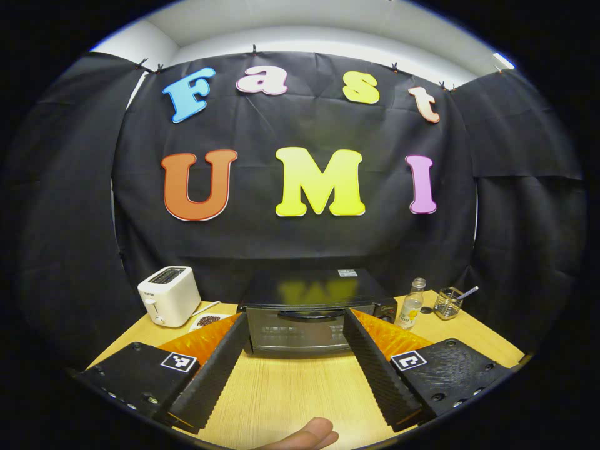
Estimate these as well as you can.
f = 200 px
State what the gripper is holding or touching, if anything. The gripper is open and isn't holding anything.
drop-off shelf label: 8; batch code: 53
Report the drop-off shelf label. The drop-off shelf label is 8.
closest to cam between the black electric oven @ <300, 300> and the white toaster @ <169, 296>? the black electric oven
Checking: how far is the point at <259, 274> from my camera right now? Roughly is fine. 19 in
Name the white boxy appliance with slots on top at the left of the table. A toaster
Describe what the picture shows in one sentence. A fisheye view from a gripper over a wooden table with kitchen items on it, in front of a black cloth backdrop with colorful letters.
